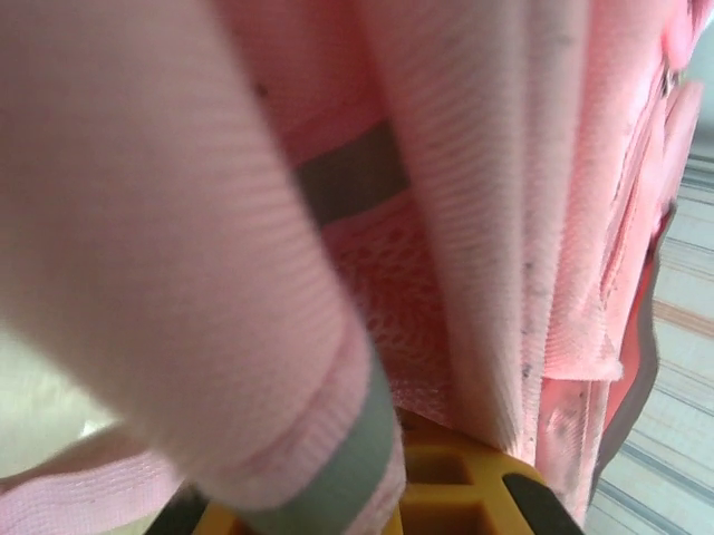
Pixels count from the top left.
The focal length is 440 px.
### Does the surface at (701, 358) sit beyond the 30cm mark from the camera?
Yes.

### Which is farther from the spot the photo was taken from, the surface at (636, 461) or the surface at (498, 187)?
The surface at (636, 461).

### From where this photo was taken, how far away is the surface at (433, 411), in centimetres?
Approx. 8.1cm.

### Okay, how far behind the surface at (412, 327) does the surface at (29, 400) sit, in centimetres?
Approx. 3.0cm.

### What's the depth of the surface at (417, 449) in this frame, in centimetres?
Approx. 7.2cm.

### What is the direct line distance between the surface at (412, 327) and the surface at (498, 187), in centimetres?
Approx. 2.8cm.

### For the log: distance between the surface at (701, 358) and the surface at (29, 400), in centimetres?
Approx. 84.0cm.

